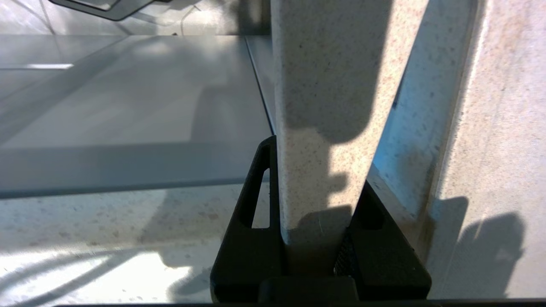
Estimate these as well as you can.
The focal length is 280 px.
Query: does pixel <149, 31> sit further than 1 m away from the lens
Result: no
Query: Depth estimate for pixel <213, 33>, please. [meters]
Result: 0.772
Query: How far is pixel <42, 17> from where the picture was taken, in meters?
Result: 0.658
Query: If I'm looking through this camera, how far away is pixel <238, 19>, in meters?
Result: 0.758
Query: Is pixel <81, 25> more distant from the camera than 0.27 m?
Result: yes
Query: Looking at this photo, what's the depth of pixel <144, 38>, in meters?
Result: 0.695
